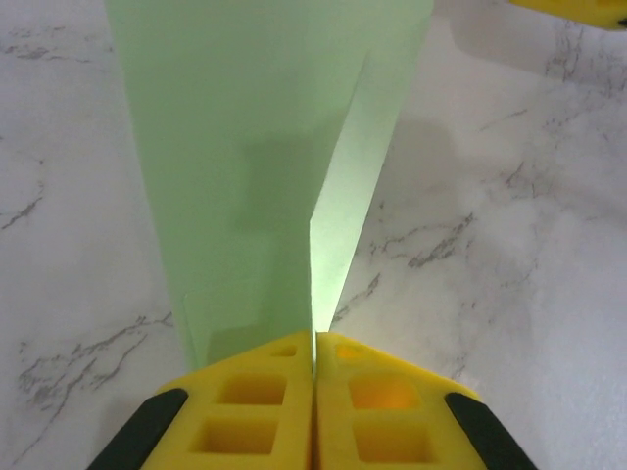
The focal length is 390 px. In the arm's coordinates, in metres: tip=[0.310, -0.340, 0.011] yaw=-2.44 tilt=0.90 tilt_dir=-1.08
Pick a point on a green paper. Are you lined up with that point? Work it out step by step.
Green paper: at (266, 102)
Spot straight below the gripper: (314, 353)
Offset right in the picture ~ -0.016 m
Offset up in the picture ~ 0.069 m
Picture right, in the arm's axes = (cos(yaw), sin(yaw)) = (cos(-2.44), sin(-2.44)) = (-0.764, -0.645)
Picture up, in the arm's axes = (-sin(yaw), cos(yaw)) = (0.645, -0.764)
Move = offset right * picture right + offset up * picture up = -0.016 * (-0.764, -0.645) + 0.069 * (0.645, -0.764) = (0.057, -0.042) m
New position = tip + move = (0.310, -0.340) + (0.057, -0.042) = (0.367, -0.382) m
Distance to move = sqrt(0.057**2 + (-0.042)**2) = 0.071 m
Lined up (within 0.02 m)? 0.071 >= 0.02, so no
